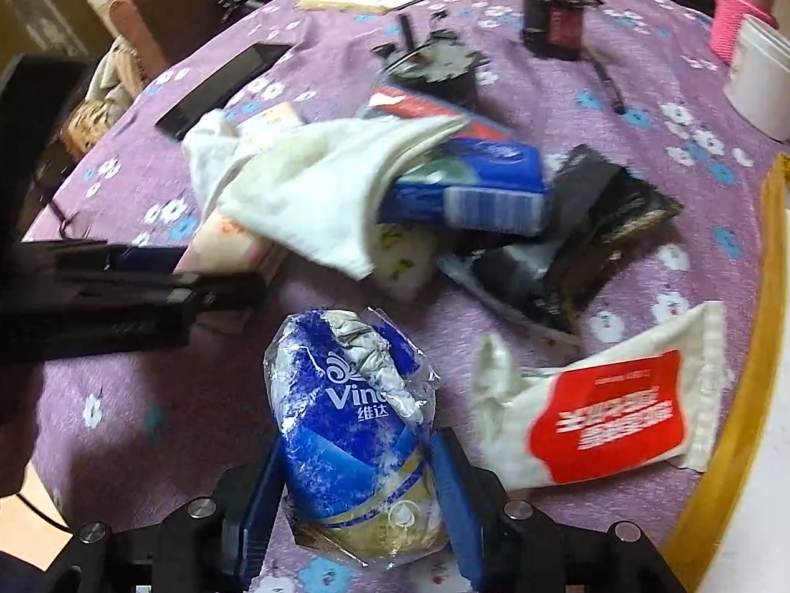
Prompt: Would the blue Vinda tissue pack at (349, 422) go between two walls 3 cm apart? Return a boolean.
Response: False

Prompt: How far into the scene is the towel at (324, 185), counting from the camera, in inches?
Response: That's 5.9 in.

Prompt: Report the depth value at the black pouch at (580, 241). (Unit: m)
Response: I'd estimate 0.138 m.

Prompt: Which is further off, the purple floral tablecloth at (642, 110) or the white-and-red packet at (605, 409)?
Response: I'd go with the purple floral tablecloth.

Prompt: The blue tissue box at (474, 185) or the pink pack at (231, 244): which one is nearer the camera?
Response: Should be the blue tissue box.

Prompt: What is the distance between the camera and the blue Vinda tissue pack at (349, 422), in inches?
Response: Its depth is about 4.2 in.

